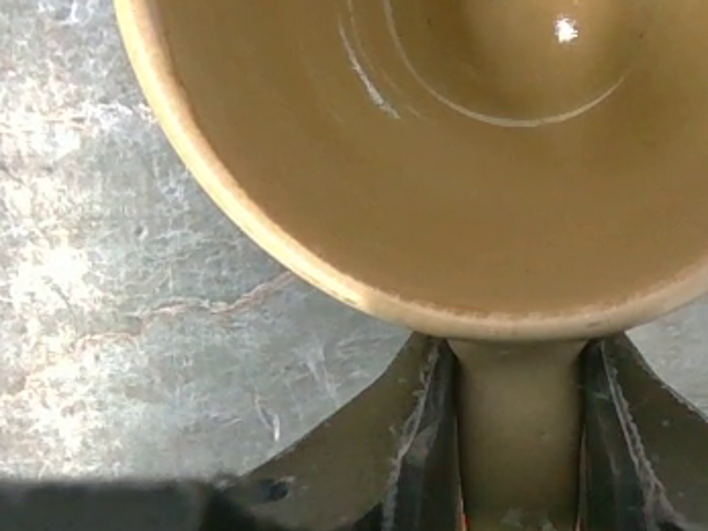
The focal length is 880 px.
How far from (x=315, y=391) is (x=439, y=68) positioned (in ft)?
0.29

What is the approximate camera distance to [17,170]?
208mm

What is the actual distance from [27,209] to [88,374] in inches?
1.57

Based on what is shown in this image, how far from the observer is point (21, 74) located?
202 mm

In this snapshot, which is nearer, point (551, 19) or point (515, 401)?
point (515, 401)

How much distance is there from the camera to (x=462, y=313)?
10.0 cm

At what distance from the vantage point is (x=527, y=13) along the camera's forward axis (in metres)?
0.16

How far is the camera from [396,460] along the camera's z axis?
85mm

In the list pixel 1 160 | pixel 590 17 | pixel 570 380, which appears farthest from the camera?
pixel 1 160

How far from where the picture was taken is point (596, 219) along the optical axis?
4.72 inches

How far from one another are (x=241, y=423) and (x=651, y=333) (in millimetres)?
101

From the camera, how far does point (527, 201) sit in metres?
0.13

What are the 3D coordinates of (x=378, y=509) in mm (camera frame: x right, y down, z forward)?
(2, 19, 69)

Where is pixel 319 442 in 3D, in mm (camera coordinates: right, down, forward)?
(-3, 18, 92)

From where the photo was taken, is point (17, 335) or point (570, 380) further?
point (17, 335)

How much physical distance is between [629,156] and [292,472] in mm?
79

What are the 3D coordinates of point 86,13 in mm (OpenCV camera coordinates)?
(-55, -53, 198)

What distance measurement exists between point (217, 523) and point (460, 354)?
0.09 metres

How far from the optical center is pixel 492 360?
4.71 inches

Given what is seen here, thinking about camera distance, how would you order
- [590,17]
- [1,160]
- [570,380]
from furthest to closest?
[1,160]
[590,17]
[570,380]

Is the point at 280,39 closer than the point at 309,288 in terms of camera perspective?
Yes

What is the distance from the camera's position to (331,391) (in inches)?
8.52
